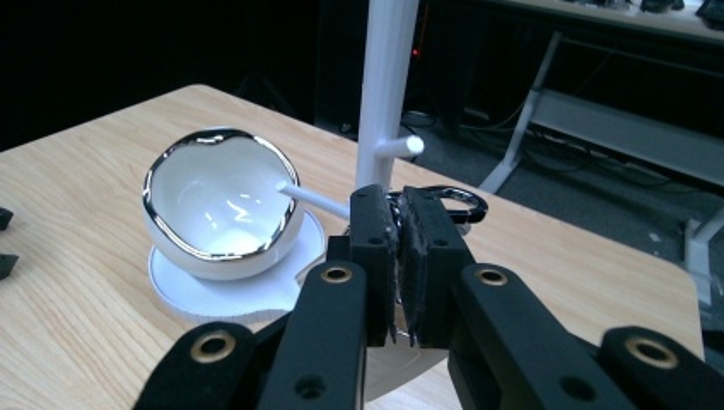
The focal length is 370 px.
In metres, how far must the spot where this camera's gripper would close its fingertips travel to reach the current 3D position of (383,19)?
0.089

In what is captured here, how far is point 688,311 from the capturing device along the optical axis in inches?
14.06

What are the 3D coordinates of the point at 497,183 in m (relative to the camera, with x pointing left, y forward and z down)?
(-0.588, 1.598, -0.090)

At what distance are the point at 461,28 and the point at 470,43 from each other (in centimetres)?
9.7

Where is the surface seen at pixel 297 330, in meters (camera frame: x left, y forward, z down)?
(0.010, 0.059, 0.020)

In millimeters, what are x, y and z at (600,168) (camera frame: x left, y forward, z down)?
(-1164, 1797, -177)

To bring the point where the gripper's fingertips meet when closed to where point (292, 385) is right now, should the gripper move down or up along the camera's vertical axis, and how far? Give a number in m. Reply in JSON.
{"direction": "down", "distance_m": 0.017}

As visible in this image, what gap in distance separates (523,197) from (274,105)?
3.817 feet

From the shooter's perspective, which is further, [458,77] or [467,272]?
[458,77]

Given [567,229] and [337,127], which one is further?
[337,127]

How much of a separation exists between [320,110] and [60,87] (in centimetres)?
110.1

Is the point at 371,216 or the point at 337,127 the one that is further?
the point at 337,127

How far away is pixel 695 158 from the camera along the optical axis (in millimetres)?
1307

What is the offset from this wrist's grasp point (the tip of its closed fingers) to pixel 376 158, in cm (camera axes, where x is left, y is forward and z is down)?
(0.1, 7.2, -3.0)

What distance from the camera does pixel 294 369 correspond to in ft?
0.169

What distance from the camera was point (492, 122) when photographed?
6.624 feet

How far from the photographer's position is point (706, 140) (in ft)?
4.154

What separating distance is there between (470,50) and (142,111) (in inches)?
49.09

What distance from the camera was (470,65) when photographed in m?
1.475

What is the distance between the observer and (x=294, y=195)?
0.672ft

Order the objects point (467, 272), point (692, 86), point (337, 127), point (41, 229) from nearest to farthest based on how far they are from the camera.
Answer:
point (467, 272) < point (41, 229) < point (692, 86) < point (337, 127)

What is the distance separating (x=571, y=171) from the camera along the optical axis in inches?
69.08

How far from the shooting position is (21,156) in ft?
1.610

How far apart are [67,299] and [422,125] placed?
186.9 cm

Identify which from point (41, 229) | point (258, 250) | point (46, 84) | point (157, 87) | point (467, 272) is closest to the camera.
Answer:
point (467, 272)

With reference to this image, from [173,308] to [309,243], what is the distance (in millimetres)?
135

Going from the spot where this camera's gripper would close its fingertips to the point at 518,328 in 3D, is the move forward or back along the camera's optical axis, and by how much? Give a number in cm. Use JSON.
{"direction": "back", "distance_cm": 5.4}
